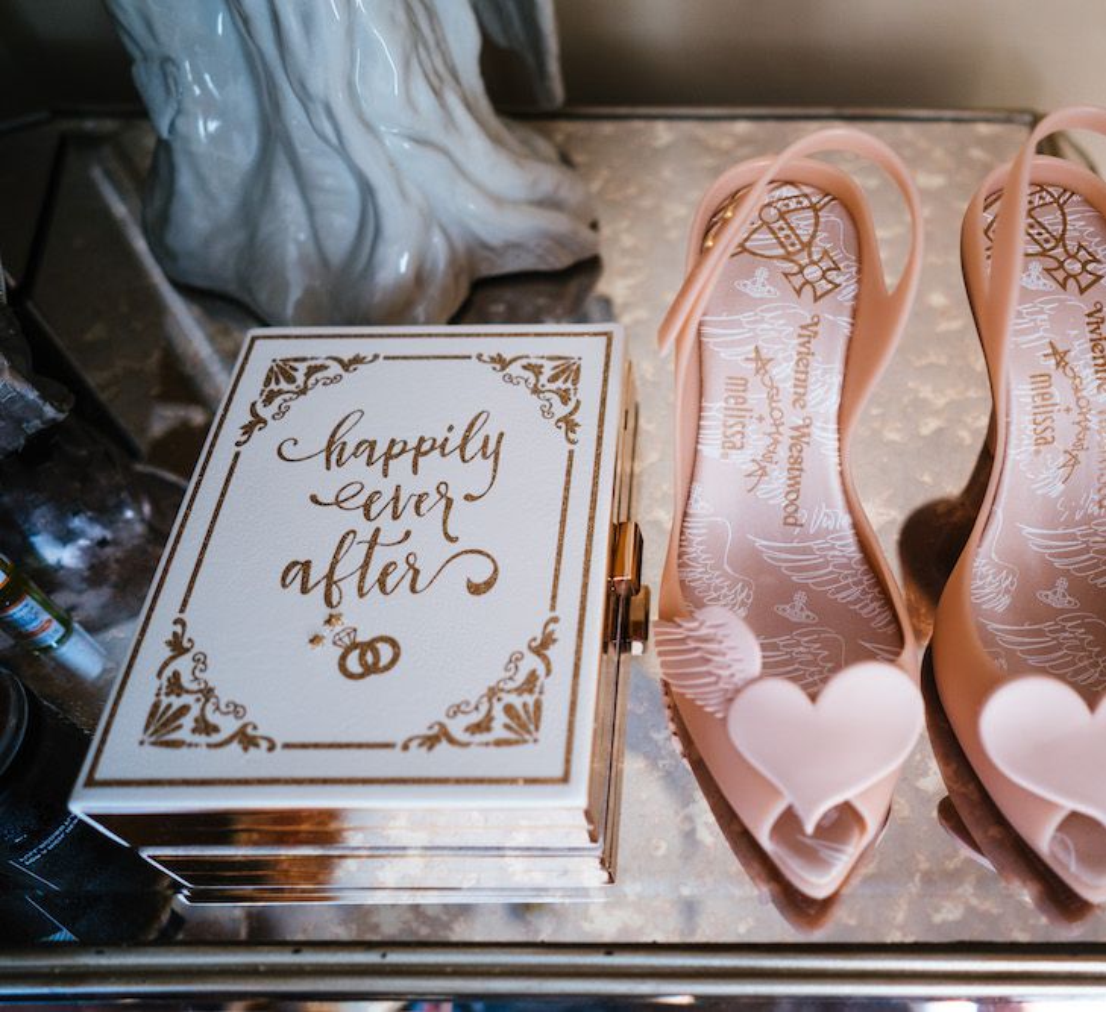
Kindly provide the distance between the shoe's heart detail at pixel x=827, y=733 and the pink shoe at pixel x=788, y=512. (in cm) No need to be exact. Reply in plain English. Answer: The 3D distance between the shoe's heart detail at pixel x=827, y=733 and the pink shoe at pixel x=788, y=512 comes to 10 cm.
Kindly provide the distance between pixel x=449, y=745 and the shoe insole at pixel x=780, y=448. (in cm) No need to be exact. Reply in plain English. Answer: The 3D distance between pixel x=449, y=745 and the shoe insole at pixel x=780, y=448 comes to 15 cm.
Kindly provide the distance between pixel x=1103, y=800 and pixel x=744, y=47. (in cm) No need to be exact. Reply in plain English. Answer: The 3D distance between pixel x=1103, y=800 and pixel x=744, y=47 comes to 33 cm.
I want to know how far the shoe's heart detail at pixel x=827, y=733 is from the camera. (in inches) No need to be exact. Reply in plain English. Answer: The camera is separated from the shoe's heart detail at pixel x=827, y=733 by 15 in.
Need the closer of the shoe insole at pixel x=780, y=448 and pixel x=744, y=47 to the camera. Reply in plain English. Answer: Between pixel x=744, y=47 and the shoe insole at pixel x=780, y=448, the nearer to the camera turns out to be the shoe insole at pixel x=780, y=448.
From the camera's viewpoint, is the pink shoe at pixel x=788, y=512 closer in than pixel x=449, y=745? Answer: No
